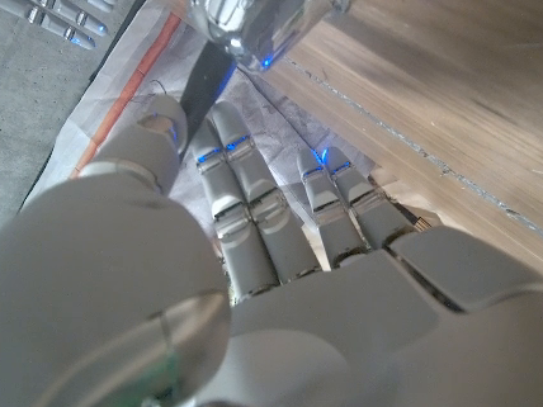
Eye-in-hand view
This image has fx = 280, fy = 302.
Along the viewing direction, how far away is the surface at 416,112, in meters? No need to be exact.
Its depth is about 0.18 m.
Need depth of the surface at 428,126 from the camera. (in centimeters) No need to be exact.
Around 19 cm.
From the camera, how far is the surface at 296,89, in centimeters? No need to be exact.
It's 44 cm away.
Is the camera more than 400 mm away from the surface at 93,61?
Yes.
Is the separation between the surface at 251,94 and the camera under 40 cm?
No.
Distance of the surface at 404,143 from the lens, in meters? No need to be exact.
Maybe 0.27 m.
